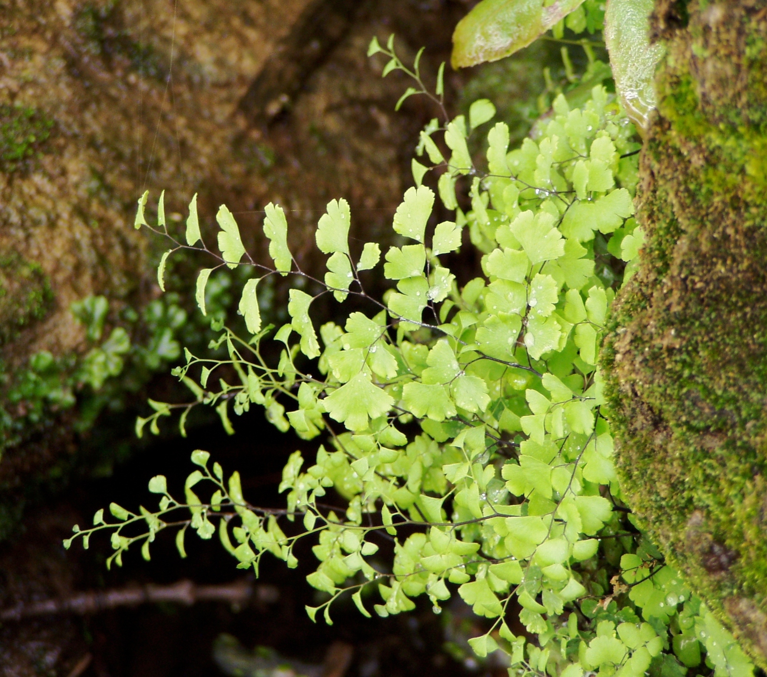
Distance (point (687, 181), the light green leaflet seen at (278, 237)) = 3.1 inches
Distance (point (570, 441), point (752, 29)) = 3.1 inches
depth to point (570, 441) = 6.0 inches
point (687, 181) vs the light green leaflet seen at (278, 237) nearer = point (687, 181)
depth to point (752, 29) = 4.6 inches
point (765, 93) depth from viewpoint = 4.6 inches
